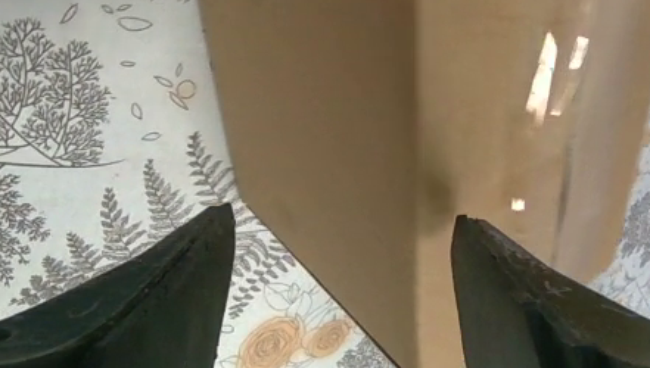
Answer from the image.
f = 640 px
Question: Quick one: depth of the point at [80, 137]? Tell me briefly.
Answer: Around 8.7 inches.

Question: Does the gap between the lens and the point at [619, 109] exceed 3 inches? Yes or no?
Answer: yes

Question: Compute the norm of the vector from the point at [394, 305] to the point at [80, 137]. Tell me briefly.
Answer: 4.8 inches or so.

Question: What's the straight distance from the point at [459, 233] over to the point at [610, 142]? Tell me briefly.
Answer: They're about 2.5 inches apart.

Question: From where the camera sits, does the point at [459, 233] lie nearer than the point at [5, 55]? Yes or no?
Answer: yes

Question: Between the point at [644, 206] and the point at [394, 305], which is further from where the shot was taken? Tell me briefly.
Answer: The point at [644, 206], it's more distant.

Question: What's the straight distance from the point at [5, 55] over to the point at [619, 109]? Tell me briefly.
Answer: Roughly 7.1 inches.

